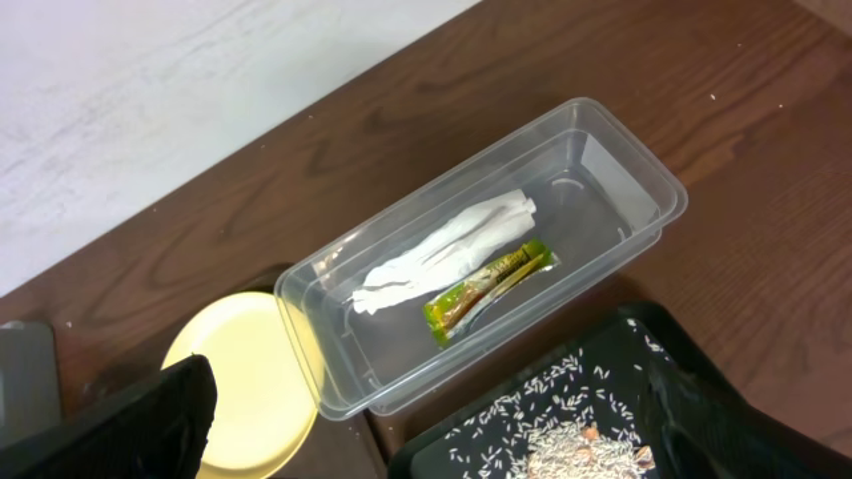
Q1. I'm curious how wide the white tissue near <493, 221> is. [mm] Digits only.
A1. 53

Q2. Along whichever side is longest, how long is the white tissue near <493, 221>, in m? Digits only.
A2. 0.200

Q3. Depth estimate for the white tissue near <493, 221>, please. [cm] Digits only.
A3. 42.3

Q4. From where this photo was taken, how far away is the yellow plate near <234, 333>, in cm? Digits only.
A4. 47.0

